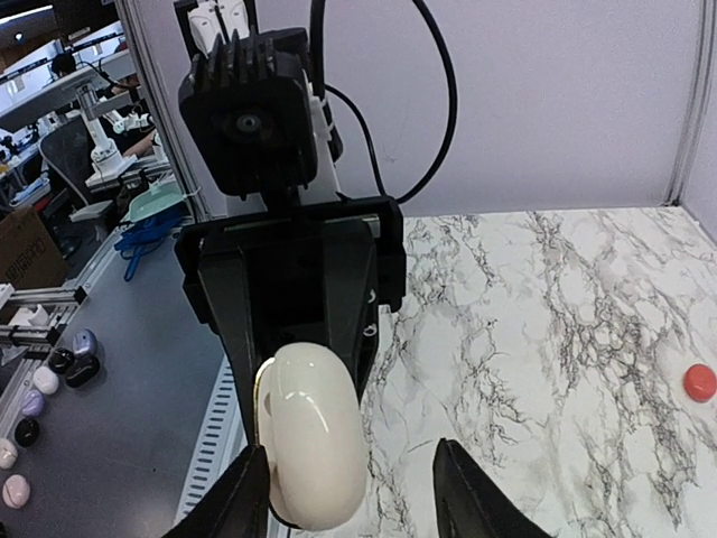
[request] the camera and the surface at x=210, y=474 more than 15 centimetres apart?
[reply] Yes.
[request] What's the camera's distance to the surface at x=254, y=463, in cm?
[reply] 8.1 centimetres.
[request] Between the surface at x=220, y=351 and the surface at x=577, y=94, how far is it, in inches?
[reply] 28.3 inches.
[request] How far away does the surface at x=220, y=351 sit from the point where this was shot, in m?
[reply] 0.501 metres.
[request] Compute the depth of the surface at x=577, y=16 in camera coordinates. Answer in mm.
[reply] 469 millimetres.
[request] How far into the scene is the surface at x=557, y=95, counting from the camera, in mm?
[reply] 563 millimetres.
